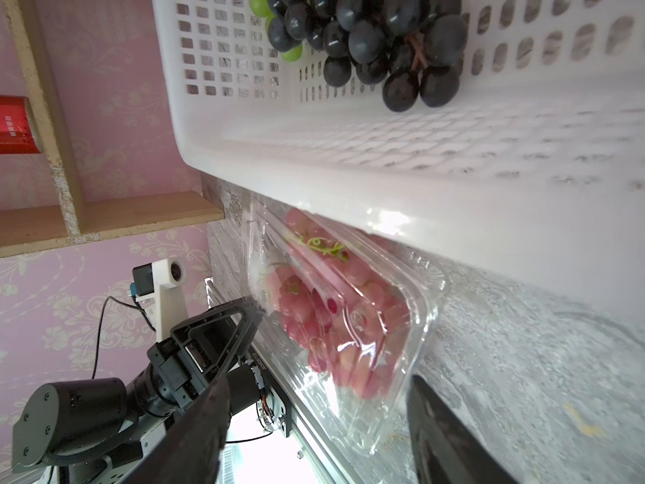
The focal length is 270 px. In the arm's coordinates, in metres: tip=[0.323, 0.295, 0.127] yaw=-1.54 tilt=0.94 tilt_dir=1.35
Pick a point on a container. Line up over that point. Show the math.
Container: at (349, 306)
Going straight down, the gripper lands at: (469, 297)
Offset right in the picture ≈ -0.066 m
Offset up in the picture ≈ -0.023 m
Picture right, in the arm's axes = (cos(yaw), sin(yaw)) = (cos(-1.54), sin(-1.54)) = (0.031, -1.000)
Picture up, in the arm's axes = (-sin(yaw), cos(yaw)) = (1.000, 0.031)
Move = offset right * picture right + offset up * picture up = -0.066 * (0.031, -1.000) + (-0.023) * (1.000, 0.031) = (-0.025, 0.065) m
Target = tip + move = (0.323, 0.295) + (-0.025, 0.065) = (0.298, 0.360) m
Length of the move = sqrt((-0.025)^2 + 0.065^2) = 0.070 m
Already lined up (within 0.02 m)? 0.070 >= 0.02, so no
